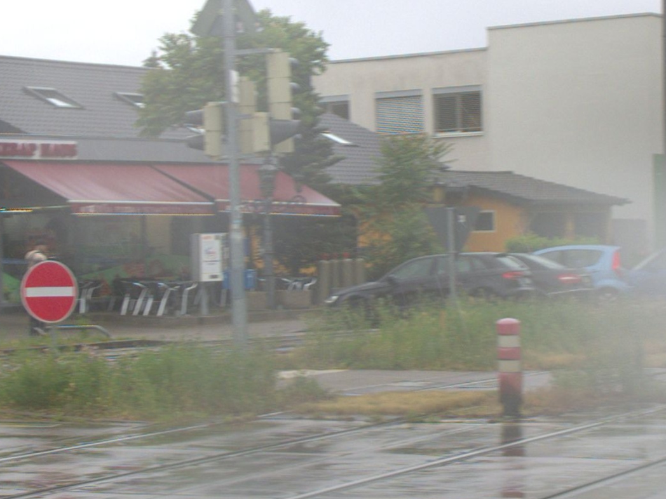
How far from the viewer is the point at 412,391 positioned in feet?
68.3

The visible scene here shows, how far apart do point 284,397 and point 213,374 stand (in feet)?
3.28

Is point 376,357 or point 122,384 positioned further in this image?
point 376,357

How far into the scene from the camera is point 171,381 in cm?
1953

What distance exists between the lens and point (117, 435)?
68.9ft

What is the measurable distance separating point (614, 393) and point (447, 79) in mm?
60509

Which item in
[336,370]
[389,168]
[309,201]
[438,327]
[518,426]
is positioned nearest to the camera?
[518,426]

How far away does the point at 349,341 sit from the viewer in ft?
84.2

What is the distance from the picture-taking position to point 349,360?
83.8 feet

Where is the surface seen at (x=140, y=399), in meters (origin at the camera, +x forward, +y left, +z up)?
(19.92, 1.76, -1.37)

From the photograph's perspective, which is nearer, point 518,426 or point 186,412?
point 518,426

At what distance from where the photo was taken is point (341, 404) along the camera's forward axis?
64.0 feet

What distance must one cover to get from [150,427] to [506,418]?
3.03m

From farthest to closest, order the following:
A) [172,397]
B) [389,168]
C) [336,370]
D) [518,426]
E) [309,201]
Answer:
1. [389,168]
2. [309,201]
3. [336,370]
4. [172,397]
5. [518,426]

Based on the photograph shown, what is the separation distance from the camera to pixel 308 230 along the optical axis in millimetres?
55113

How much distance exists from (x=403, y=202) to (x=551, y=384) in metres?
32.0

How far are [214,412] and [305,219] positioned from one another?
118 feet

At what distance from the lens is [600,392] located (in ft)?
64.9

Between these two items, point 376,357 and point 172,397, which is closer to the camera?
point 172,397

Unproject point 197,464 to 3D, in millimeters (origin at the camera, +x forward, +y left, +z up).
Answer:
(19461, 1216, -1913)

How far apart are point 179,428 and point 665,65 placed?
192 ft

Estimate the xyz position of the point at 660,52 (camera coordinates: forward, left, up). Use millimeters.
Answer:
(75246, -11233, 6732)

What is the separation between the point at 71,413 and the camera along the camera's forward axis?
2074 centimetres
